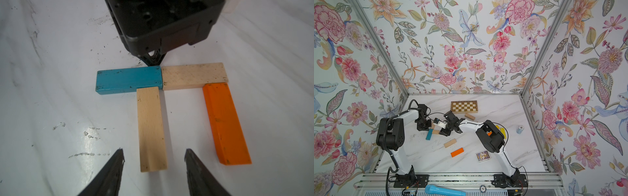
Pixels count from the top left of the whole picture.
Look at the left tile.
The side offset from the fingertips to the teal block seen at (128,80) works out to 0.036 metres to the left.
The distance from the camera to the pale block seen at (151,129) is 0.128 metres.
The along-axis distance from the fingertips to the teal block seen at (128,80) works out to 0.078 metres.
Taken left-right from the claw, the pale block seen at (151,129) is located 0.003 metres to the left.
